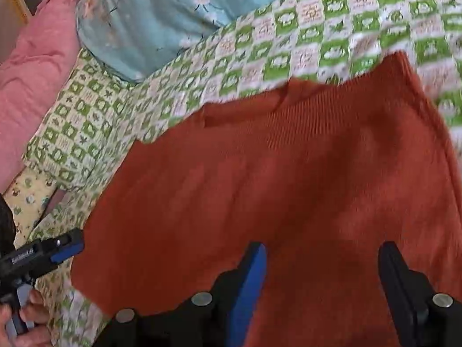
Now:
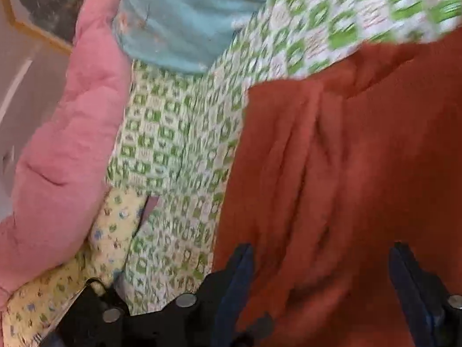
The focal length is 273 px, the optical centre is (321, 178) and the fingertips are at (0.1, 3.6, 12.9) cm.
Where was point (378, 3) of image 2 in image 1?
[312, 50]
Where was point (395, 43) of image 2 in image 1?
[316, 83]
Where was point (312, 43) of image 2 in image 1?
[248, 73]
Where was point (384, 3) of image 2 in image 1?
[317, 51]
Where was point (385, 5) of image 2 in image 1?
[317, 53]
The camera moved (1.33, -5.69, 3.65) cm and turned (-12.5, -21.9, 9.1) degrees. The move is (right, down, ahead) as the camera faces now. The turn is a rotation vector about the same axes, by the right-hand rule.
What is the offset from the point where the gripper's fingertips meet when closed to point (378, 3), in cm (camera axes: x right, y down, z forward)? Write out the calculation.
Same point in image 1: (312, 50)
Lens distortion: too large to triangulate
Depth by eye ~ 24.2 cm
Right of the camera ~ 6.1 cm
Down from the camera ~ -18.5 cm
From the fingertips = (right, down, depth) - fingertips = (6.1, -18.5, 24.2) - (0.1, 3.6, 12.9) = (6.0, -22.1, 11.3) cm
Would closing now pinch that exact spot? no
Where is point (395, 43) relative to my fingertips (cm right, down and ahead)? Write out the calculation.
Same point in image 1: (316, 83)
Lens distortion: too large to triangulate
Depth by eye ~ 21.8 cm
Right of the camera ~ 6.6 cm
Down from the camera ~ -12.1 cm
From the fingertips = (right, down, depth) - fingertips = (6.6, -12.1, 21.8) - (0.1, 3.6, 12.9) = (6.5, -15.7, 8.9) cm
Would closing now pinch that exact spot? no
